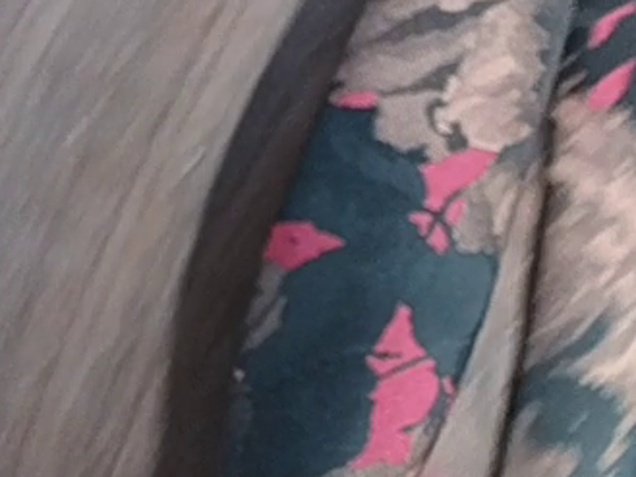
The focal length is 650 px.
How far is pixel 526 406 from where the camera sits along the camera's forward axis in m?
0.104

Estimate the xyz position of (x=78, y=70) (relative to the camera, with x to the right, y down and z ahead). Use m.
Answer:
(-0.039, -0.028, 0.100)

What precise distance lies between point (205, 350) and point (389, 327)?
3.0 centimetres

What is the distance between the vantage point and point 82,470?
9.5 centimetres

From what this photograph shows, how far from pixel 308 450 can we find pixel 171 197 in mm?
44

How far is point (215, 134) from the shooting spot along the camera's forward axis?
0.102m

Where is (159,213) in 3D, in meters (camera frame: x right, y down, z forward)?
(-0.025, -0.004, 0.100)

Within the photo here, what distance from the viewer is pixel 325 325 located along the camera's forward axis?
8.9 cm

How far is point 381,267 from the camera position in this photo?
90 mm

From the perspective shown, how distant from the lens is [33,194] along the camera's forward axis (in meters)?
0.097

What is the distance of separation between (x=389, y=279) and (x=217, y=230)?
29mm

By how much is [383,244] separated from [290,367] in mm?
22

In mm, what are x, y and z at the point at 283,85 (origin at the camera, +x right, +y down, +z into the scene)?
(-5, -25, 105)

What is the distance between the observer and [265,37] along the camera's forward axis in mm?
105

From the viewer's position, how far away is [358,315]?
8.8 cm

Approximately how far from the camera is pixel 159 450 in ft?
0.318

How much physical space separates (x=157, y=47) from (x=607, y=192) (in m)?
0.081
